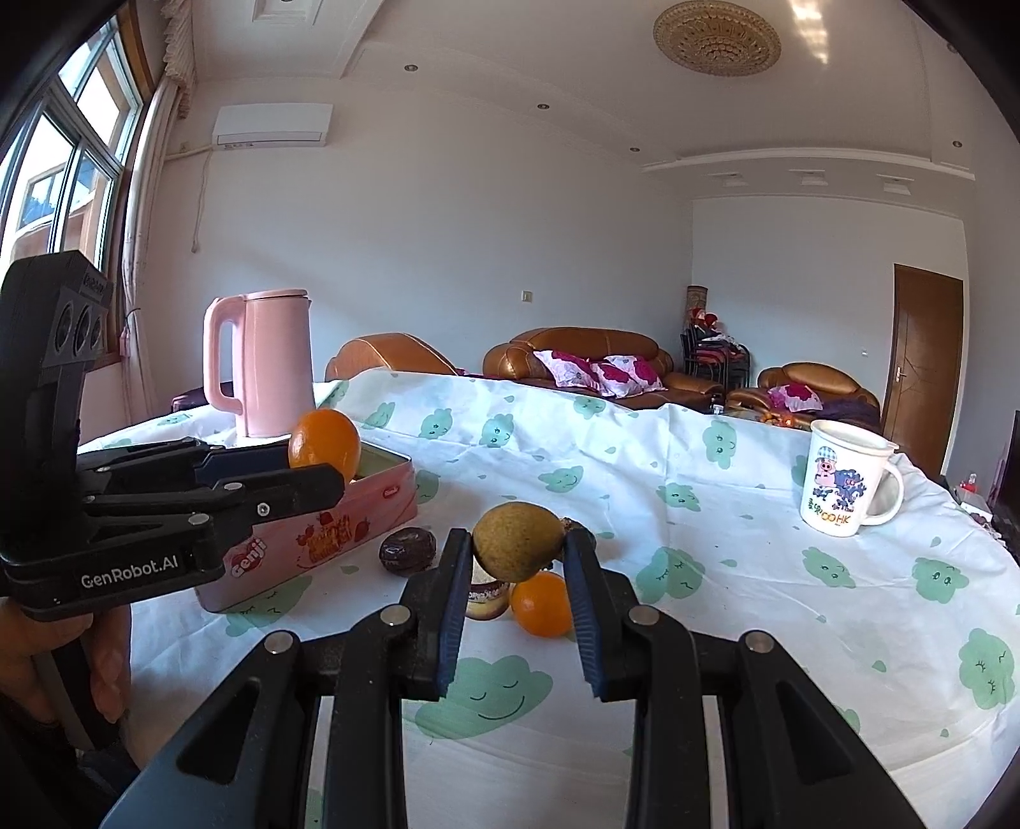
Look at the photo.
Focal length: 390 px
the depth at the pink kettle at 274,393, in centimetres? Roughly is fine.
49 cm or so.
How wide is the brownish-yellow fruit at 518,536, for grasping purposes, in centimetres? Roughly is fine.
Around 3 cm across.
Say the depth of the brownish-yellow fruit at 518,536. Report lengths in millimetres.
Depth: 114 mm.
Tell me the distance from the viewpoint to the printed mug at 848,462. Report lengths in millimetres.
260 mm or so.
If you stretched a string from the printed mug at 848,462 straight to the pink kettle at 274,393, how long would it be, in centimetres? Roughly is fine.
roughly 70 cm
